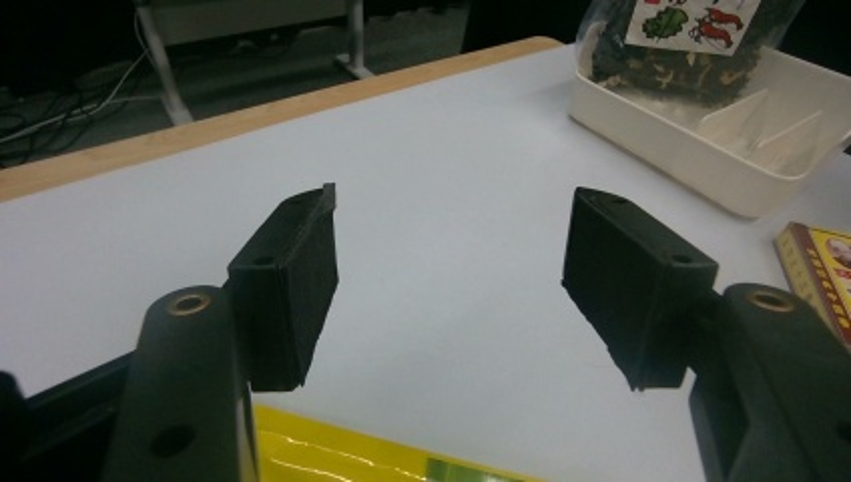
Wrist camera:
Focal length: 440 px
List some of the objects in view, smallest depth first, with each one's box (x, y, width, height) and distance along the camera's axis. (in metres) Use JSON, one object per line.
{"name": "yellow plastic packet", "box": [255, 406, 285, 76], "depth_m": 0.208}
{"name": "yellow and red box", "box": [775, 223, 76, 128], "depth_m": 0.314}
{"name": "white plastic tray", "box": [570, 48, 281, 169], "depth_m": 0.393}
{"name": "clear bag of dried food", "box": [578, 0, 225, 106], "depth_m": 0.407}

